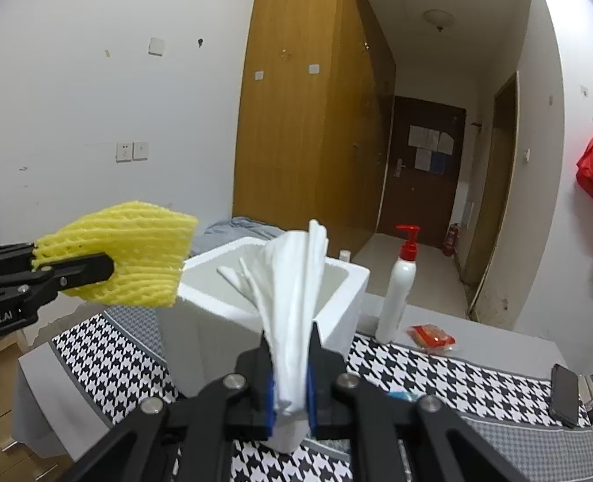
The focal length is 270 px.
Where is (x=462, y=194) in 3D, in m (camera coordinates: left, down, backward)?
(-2.311, -0.675, -3.233)

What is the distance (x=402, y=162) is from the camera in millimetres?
3525

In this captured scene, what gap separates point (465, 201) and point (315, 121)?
9.517ft

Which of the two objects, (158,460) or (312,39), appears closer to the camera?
(158,460)

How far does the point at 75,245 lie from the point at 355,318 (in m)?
0.275

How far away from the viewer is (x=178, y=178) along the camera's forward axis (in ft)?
4.279

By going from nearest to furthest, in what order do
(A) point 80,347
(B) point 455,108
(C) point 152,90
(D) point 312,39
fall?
(A) point 80,347, (C) point 152,90, (D) point 312,39, (B) point 455,108

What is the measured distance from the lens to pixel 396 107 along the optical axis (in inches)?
131.63

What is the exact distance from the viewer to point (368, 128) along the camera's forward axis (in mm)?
2310

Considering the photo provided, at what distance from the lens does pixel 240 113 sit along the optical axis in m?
1.586

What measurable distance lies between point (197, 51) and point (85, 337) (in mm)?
1444

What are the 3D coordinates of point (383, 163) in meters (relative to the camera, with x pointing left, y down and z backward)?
(-1.154, -1.050, -3.398)

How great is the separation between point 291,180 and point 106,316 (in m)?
1.301

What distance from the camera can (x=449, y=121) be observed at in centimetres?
305.7

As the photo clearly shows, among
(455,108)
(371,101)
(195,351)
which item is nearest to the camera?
(195,351)

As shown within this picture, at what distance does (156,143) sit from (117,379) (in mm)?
1156

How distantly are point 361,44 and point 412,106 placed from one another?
2002 mm

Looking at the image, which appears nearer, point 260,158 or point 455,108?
point 260,158

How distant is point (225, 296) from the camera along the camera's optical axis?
0.337 meters

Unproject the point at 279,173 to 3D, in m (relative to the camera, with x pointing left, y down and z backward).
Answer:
(0.097, -0.400, -1.576)

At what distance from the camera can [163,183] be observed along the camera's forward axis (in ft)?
4.021

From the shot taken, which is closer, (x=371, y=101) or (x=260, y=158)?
(x=260, y=158)

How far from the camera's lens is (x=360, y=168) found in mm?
2279
